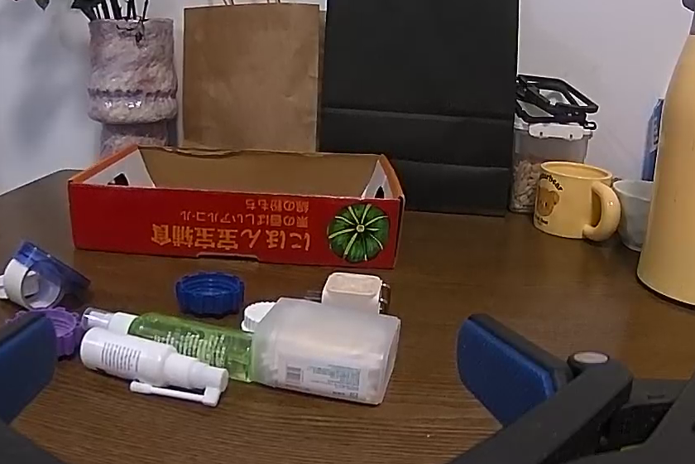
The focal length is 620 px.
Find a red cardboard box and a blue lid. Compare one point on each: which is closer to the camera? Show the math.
Red cardboard box: pixel (144, 200), depth: about 58.7 cm
Blue lid: pixel (204, 293), depth: about 48.9 cm
Depths: 48.9 < 58.7
Closer: blue lid
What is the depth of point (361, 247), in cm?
57.6
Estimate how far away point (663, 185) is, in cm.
49.8
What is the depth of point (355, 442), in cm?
31.6
